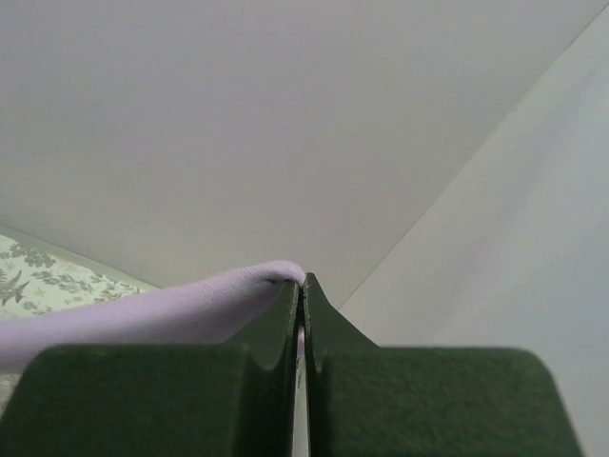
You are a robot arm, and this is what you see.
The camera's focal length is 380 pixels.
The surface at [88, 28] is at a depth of 519 millimeters.
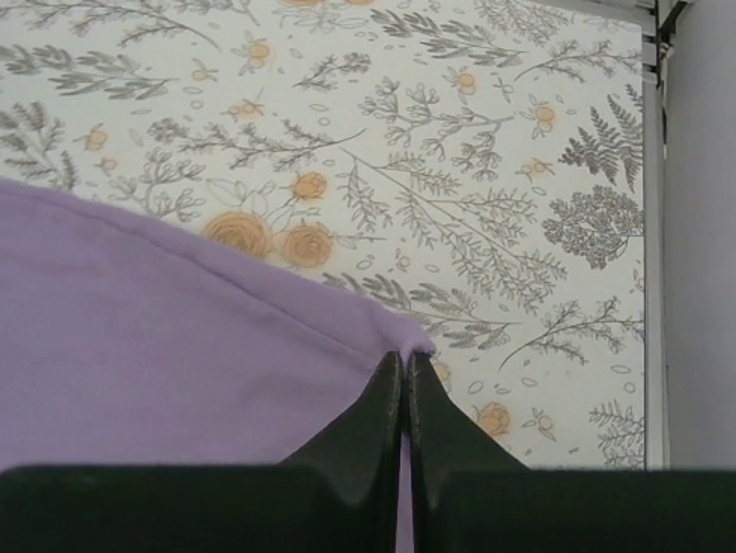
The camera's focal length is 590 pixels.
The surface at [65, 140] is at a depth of 361 millimeters.
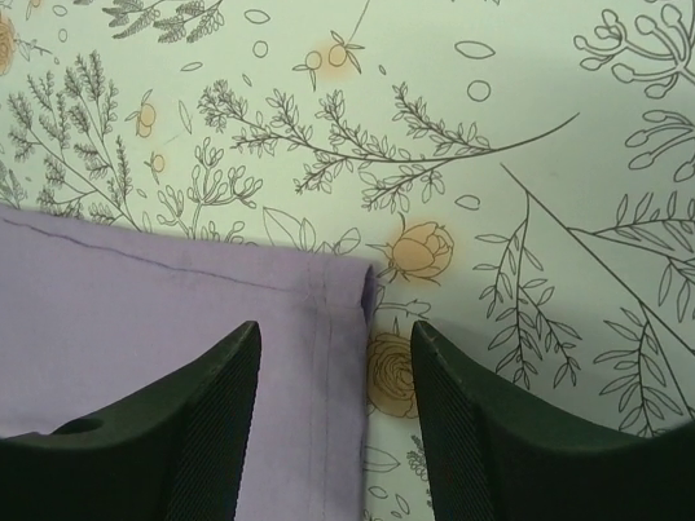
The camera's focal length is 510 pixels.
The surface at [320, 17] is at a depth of 162 millimeters.
